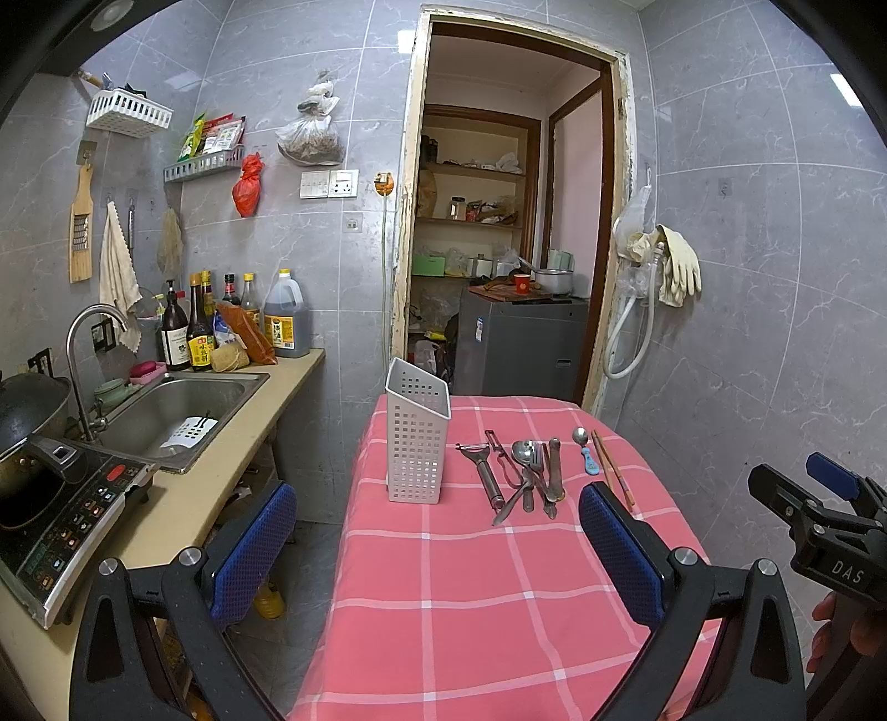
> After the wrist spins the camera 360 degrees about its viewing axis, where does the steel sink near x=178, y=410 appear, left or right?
left
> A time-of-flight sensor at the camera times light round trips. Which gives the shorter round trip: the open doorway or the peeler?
the peeler
